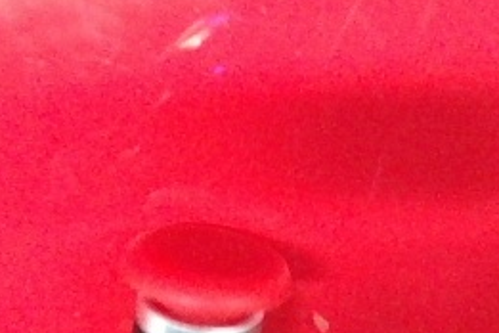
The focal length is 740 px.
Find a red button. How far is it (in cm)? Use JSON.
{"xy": [207, 272], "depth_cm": 16.5}
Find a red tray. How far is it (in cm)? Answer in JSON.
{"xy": [444, 18], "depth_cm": 16.7}
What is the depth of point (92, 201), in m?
0.184
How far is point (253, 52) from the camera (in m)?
0.171
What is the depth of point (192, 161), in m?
0.180
